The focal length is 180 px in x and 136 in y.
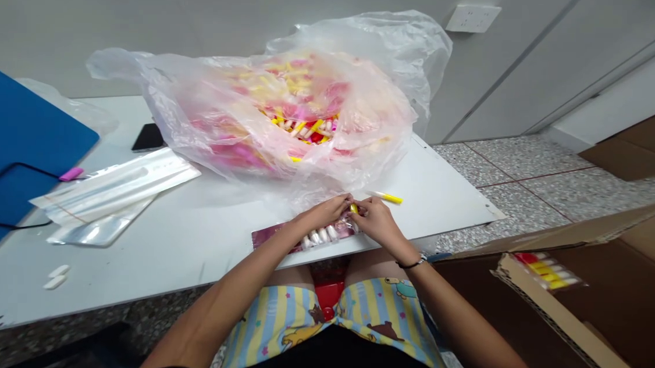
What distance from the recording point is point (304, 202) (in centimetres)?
32.7

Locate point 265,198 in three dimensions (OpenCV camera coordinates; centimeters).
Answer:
(-13.7, 4.1, 40.6)

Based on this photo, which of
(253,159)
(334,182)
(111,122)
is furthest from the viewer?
(111,122)

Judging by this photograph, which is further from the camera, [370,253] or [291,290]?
[370,253]

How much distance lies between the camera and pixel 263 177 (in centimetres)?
39.5

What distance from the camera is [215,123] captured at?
325mm

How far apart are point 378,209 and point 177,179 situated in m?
0.450

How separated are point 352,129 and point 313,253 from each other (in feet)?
1.085

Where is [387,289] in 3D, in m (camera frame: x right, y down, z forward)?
(0.119, 0.279, 0.384)

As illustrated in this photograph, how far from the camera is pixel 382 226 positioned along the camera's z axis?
0.994 ft

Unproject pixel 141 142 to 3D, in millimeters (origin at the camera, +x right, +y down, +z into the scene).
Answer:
(-522, -155, 500)

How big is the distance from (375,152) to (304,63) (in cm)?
45.3

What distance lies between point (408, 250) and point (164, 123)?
459 mm

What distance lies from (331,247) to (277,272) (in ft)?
0.508

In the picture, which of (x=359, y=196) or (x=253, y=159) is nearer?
(x=253, y=159)

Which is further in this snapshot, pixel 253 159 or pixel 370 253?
pixel 370 253

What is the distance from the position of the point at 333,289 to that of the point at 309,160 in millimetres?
435

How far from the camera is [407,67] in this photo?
478 millimetres

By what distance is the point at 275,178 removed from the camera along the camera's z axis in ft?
1.317

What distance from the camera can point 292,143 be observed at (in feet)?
1.238

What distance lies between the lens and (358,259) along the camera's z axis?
452 millimetres

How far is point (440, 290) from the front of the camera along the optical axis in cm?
25.9

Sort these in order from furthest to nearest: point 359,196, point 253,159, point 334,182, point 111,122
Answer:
point 111,122 → point 359,196 → point 253,159 → point 334,182
